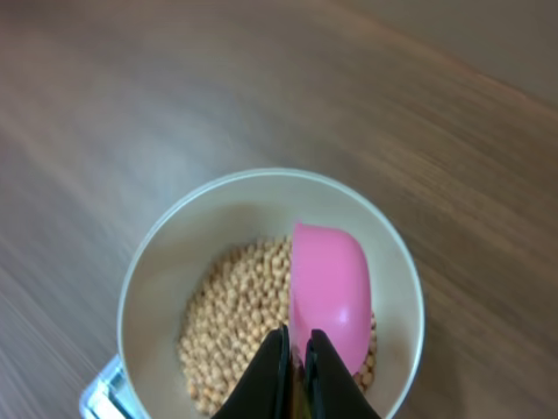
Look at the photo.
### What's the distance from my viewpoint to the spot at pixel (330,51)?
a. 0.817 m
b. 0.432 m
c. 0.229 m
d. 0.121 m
b

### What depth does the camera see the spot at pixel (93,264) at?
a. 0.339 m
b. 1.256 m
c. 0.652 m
a

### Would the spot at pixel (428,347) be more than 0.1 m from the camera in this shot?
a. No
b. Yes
b

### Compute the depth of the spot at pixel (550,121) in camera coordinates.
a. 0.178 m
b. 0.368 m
b

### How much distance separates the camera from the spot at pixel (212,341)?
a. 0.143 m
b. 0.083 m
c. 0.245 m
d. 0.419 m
c

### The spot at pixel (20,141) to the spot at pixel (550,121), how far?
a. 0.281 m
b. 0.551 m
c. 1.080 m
b

